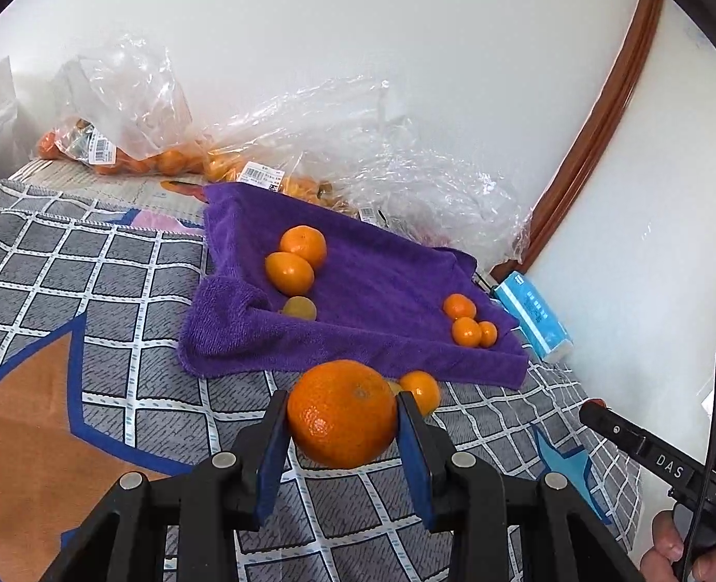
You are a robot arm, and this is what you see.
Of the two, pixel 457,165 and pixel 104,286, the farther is pixel 457,165.
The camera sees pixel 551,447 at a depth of 0.27 m.
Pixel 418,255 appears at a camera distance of 0.44 m.
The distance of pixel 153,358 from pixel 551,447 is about 0.37 m.
